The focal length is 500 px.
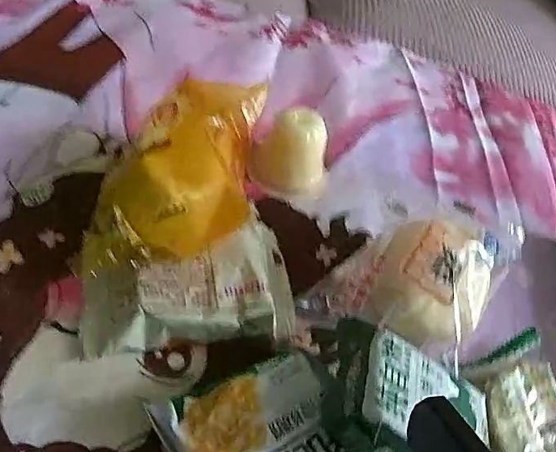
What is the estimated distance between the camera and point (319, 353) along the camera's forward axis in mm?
192

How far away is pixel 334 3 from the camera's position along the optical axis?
49.0cm

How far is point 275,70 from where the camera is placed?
0.322m

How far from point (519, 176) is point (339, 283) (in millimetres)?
204

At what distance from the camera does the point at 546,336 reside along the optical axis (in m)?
0.247

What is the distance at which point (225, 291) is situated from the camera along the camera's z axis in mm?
195

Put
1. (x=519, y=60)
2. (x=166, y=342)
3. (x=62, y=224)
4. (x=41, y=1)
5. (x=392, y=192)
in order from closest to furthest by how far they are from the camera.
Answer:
1. (x=166, y=342)
2. (x=62, y=224)
3. (x=392, y=192)
4. (x=41, y=1)
5. (x=519, y=60)

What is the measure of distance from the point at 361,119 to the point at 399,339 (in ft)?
0.573

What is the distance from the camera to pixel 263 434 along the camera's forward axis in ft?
0.516

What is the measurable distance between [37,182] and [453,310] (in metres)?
0.195

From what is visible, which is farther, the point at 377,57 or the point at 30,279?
the point at 377,57

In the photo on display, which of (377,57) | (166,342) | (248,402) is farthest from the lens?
(377,57)

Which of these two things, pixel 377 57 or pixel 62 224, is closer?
pixel 62 224

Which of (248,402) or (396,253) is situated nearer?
(248,402)

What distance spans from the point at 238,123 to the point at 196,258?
6.3cm

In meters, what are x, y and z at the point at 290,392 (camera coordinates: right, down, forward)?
(0.006, 0.058, 0.169)

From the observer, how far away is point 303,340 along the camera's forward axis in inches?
7.91

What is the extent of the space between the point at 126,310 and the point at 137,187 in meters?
0.049

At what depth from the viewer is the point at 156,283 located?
191mm

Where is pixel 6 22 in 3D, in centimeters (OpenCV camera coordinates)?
(-18.3, -14.8, 29.0)

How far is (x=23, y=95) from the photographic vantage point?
0.801 ft

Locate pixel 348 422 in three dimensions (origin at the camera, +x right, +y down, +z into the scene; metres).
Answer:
(0.024, 0.061, 0.147)

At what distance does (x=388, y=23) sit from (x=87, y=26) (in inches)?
11.47
